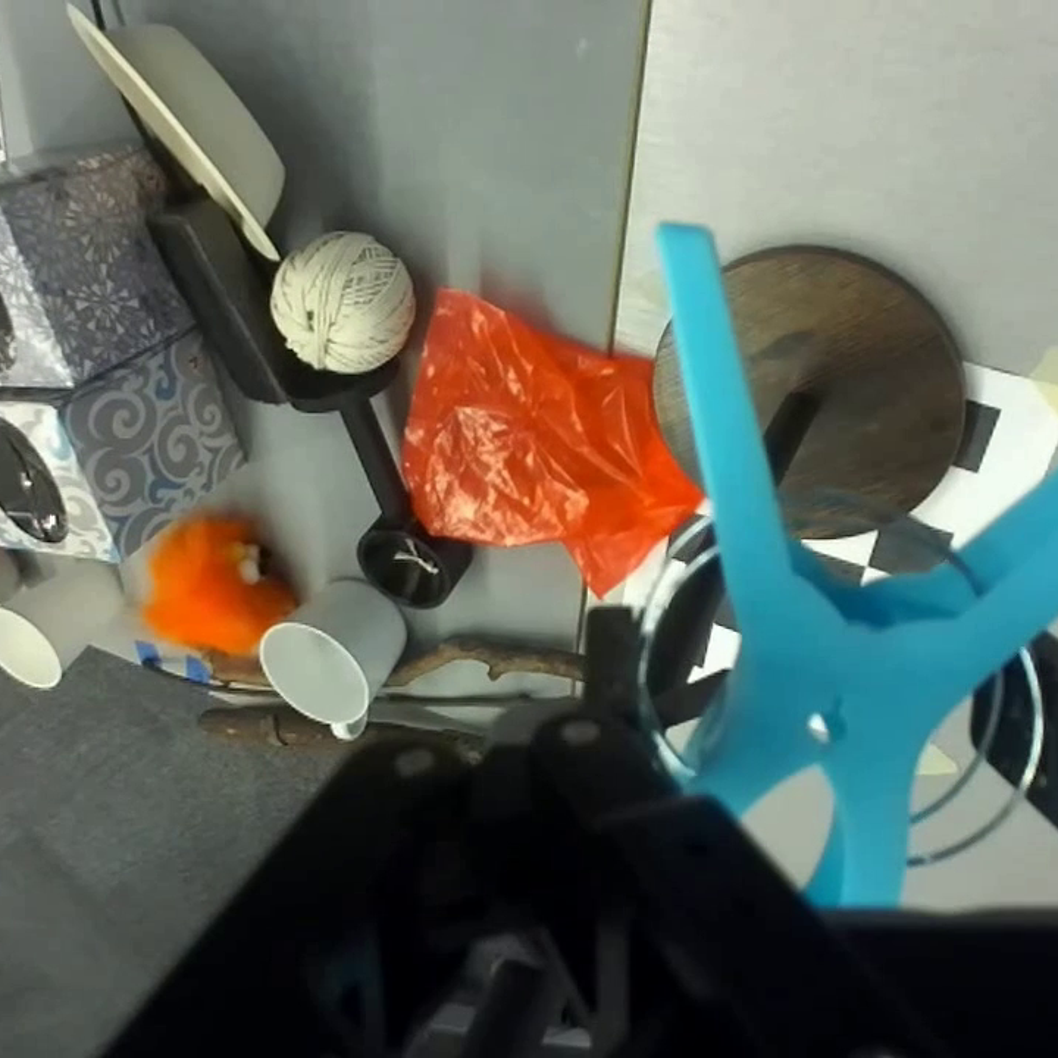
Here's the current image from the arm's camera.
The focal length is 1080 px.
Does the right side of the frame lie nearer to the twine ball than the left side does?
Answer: No.
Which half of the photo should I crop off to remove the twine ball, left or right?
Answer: Left.
